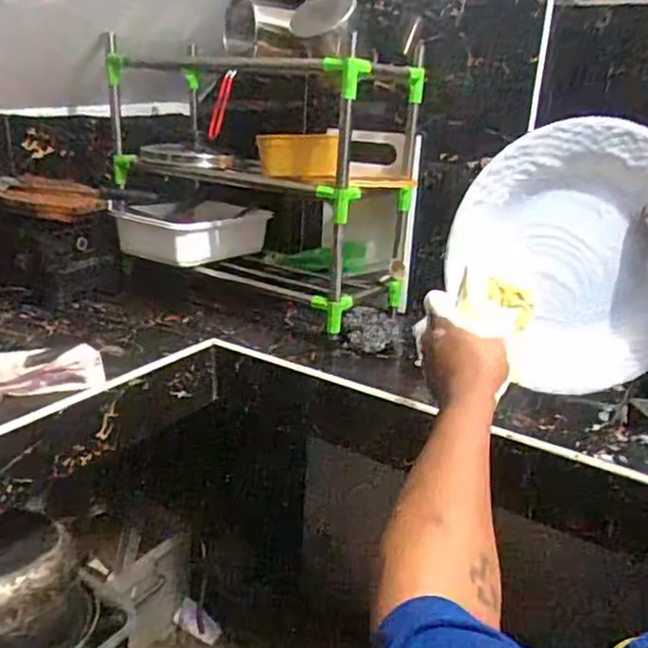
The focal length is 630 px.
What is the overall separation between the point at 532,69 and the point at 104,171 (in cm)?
97.3

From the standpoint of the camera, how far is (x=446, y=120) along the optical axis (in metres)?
1.183

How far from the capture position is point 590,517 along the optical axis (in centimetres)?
83.6

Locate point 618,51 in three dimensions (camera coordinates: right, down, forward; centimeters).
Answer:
(52.3, -48.4, 114.5)

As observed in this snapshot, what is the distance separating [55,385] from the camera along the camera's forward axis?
0.932 m

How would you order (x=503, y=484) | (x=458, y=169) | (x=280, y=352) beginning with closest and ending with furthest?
1. (x=503, y=484)
2. (x=280, y=352)
3. (x=458, y=169)

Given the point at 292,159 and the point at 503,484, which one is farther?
the point at 292,159

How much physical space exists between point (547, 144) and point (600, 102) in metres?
0.721

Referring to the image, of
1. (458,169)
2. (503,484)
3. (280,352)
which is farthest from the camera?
(458,169)

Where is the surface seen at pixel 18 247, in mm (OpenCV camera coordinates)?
(-609, -152, 1257)

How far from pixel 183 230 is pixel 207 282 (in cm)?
18.0

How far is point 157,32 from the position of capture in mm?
1484

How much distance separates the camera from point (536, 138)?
57.7cm

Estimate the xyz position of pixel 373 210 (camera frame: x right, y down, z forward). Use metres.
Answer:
(0.095, -0.221, 1.236)

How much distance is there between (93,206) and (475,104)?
75.8 cm

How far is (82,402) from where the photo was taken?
0.945 m

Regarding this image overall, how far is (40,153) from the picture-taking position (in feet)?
4.597

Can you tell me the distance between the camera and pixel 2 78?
1241 millimetres

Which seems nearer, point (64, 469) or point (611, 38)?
point (64, 469)

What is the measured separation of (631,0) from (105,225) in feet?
3.481

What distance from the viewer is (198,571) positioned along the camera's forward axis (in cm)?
167.3

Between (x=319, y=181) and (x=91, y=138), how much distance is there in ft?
2.124

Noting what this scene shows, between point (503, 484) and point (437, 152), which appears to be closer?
point (503, 484)
